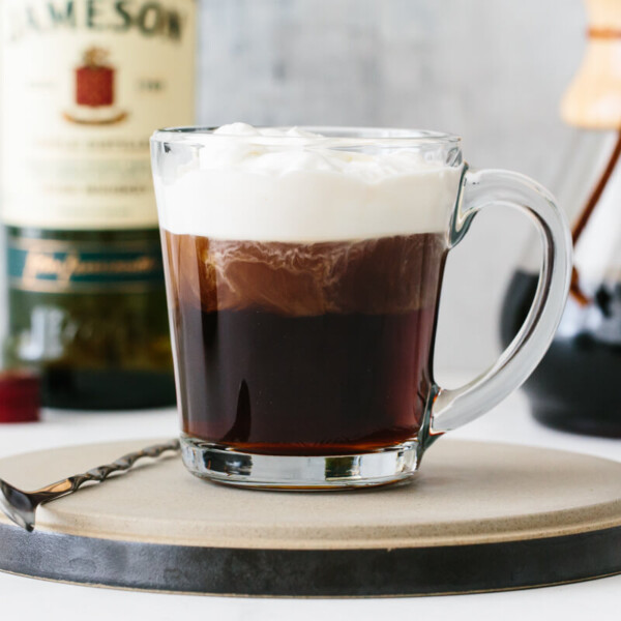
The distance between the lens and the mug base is 20.3 inches.
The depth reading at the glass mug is 20.2 inches.
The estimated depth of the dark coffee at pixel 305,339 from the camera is 20.3 inches.
